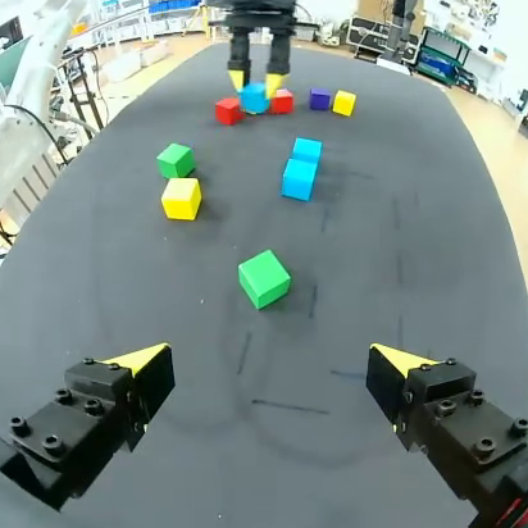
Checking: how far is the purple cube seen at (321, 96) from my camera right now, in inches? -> ~14.9 in
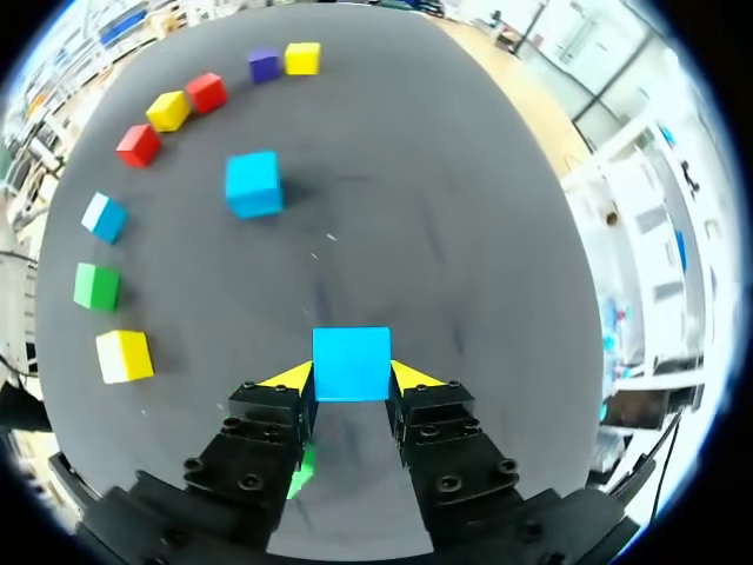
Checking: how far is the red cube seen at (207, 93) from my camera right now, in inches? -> ~6.0 in
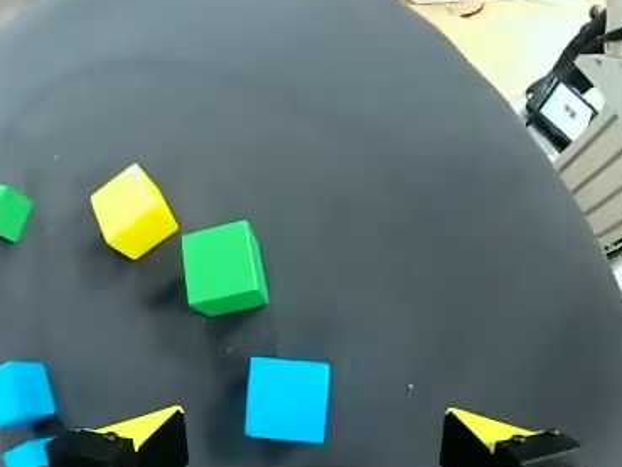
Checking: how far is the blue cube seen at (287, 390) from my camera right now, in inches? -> ~5.0 in
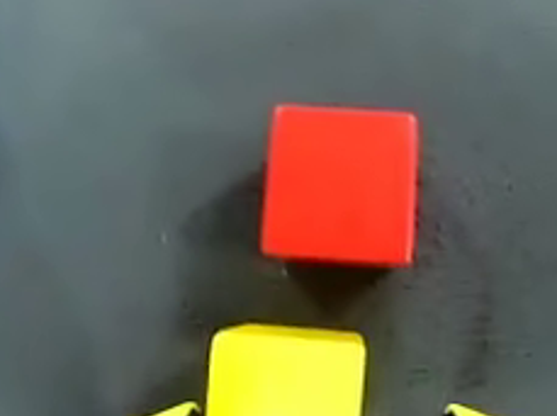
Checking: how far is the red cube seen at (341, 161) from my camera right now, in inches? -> ~4.0 in
